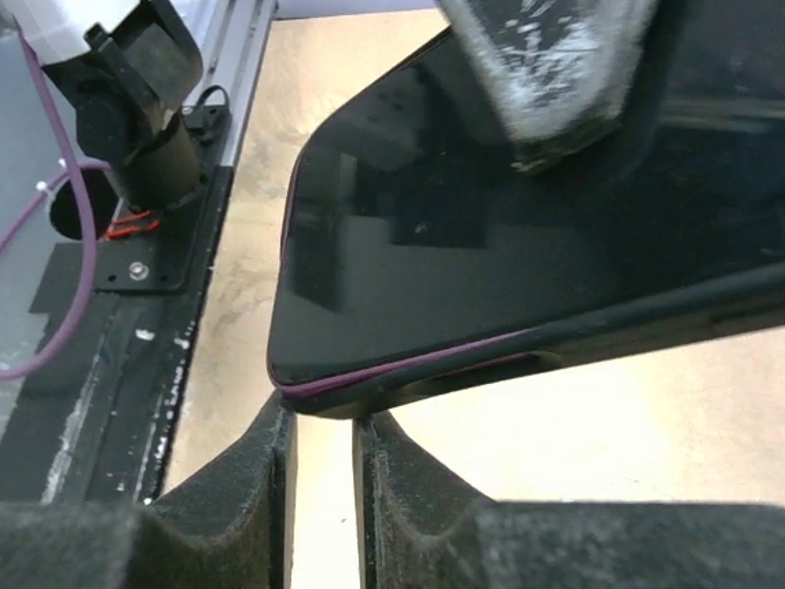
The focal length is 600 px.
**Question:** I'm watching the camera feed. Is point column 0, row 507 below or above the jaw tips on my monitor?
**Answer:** below

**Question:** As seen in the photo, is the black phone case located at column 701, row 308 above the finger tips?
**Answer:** yes

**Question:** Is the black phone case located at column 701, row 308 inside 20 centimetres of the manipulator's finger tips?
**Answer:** yes

